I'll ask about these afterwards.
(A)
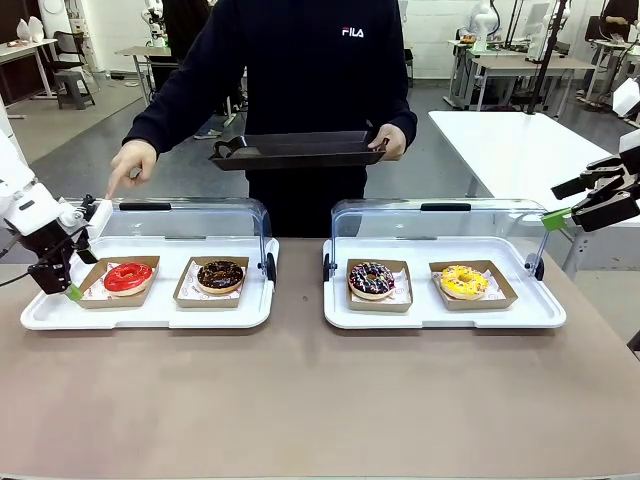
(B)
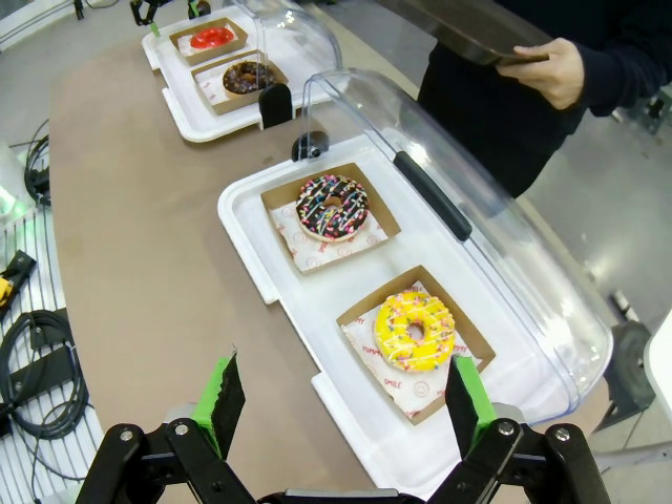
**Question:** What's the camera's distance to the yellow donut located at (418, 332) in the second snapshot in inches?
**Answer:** 16.5

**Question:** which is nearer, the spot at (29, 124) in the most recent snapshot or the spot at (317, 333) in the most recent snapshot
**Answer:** spot at (317, 333) in the most recent snapshot

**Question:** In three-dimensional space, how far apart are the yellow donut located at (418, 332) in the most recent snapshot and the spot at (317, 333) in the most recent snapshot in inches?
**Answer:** 4.5

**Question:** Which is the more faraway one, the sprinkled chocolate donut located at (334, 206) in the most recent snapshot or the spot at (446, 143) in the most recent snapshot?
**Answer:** sprinkled chocolate donut located at (334, 206) in the most recent snapshot

